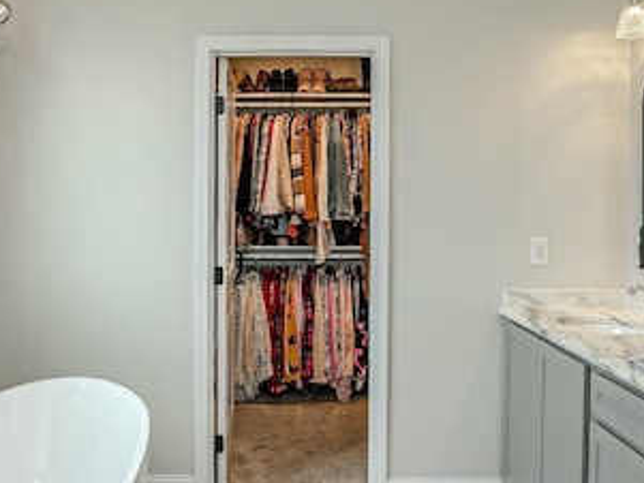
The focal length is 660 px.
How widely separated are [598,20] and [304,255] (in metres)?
2.19

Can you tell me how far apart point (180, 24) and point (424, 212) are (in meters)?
1.32

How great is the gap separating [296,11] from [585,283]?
5.56ft

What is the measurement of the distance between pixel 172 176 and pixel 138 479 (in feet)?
4.37

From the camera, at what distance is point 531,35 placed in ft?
9.28

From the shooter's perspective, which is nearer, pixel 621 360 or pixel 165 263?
pixel 621 360

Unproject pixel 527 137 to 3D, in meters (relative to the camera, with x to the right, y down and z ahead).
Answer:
(0.87, -0.44, 2.84)

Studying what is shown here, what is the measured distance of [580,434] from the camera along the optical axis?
2.12 meters

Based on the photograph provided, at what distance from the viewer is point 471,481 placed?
2.91m

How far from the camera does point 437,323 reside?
2.88 meters

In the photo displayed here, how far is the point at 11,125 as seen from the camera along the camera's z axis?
276 cm

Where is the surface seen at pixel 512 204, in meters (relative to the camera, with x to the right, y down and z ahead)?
(0.81, -0.16, 2.87)

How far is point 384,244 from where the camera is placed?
111 inches

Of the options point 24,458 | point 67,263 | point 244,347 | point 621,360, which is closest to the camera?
point 621,360

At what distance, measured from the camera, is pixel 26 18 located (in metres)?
2.74

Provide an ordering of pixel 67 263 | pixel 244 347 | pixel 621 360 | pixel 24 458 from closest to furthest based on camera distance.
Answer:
pixel 621 360 → pixel 24 458 → pixel 67 263 → pixel 244 347

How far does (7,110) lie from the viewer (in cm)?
275

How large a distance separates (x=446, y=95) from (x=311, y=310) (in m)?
1.90

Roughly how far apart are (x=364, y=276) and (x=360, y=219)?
15.8 inches

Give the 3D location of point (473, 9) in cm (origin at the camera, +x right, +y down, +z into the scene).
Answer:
(64, -99, 282)

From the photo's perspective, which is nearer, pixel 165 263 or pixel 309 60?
pixel 165 263

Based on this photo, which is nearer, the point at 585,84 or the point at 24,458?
the point at 24,458

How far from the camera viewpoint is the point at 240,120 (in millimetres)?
4108
